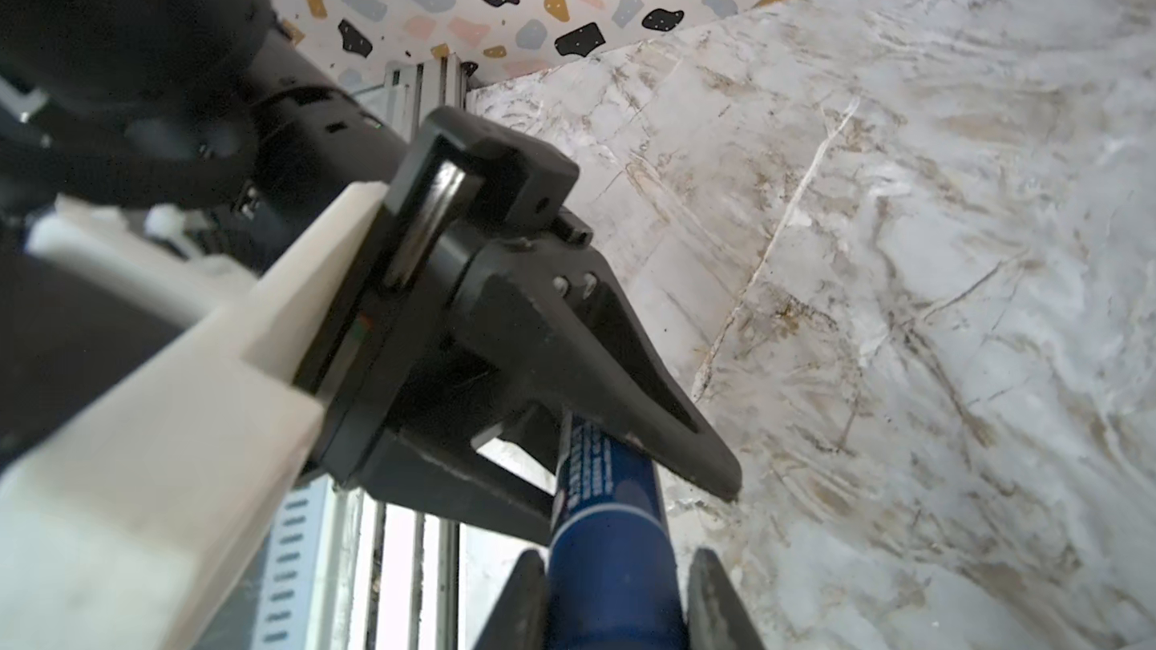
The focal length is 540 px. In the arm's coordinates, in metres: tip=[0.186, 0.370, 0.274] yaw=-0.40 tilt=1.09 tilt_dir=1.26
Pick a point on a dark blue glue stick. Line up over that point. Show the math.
Dark blue glue stick: at (616, 647)
Spot straight below the gripper: (693, 643)
Gap right in the image ≈ 0.004 m
Gap up in the image ≈ -0.010 m
Image right, in the arm's axes = (cos(yaw), sin(yaw)) = (cos(-0.40), sin(-0.40)) = (0.921, -0.389)
Image up, in the arm's axes = (-sin(yaw), cos(yaw)) = (0.389, 0.921)
Move = gap right · image right + gap up · image up = 0.004 · (0.921, -0.389) + (-0.010) · (0.389, 0.921) = (0.000, -0.011) m
Target = tip + move = (0.186, 0.370) + (0.000, -0.011) = (0.186, 0.359) m
Length of the move = √(0.000² + (-0.011)²) = 0.011 m
Already lined up (within 0.02 m)? 0.011 < 0.02, so yes
